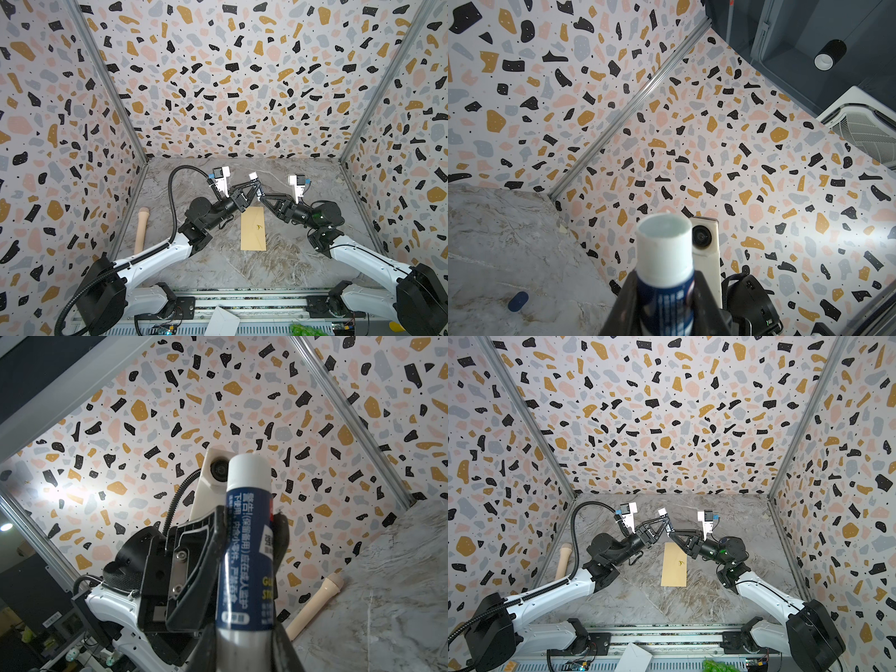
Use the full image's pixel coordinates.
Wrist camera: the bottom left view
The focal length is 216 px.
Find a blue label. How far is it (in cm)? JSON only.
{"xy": [247, 554], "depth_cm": 9.2}
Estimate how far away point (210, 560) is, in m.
0.100
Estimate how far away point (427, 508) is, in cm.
65.0
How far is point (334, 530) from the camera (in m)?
0.770
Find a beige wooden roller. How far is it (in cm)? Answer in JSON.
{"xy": [313, 607], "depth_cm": 60.4}
